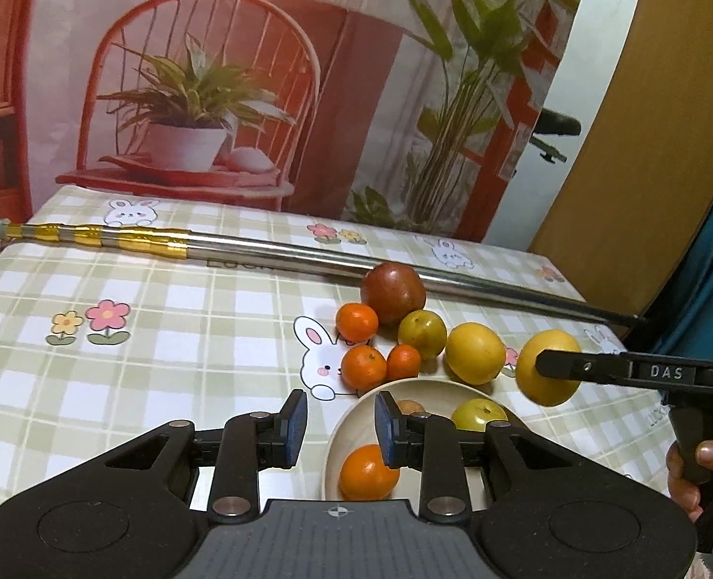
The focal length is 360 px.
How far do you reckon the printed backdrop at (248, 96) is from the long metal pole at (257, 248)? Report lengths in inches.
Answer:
13.3 inches
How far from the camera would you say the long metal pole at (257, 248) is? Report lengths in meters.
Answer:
0.363 meters
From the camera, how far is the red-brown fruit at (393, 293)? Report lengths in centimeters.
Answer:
33.2 centimeters
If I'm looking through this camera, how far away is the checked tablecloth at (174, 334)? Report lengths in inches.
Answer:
10.6 inches
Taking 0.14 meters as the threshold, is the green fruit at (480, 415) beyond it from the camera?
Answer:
yes
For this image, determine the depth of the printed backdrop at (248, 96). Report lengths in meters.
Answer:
0.529 meters
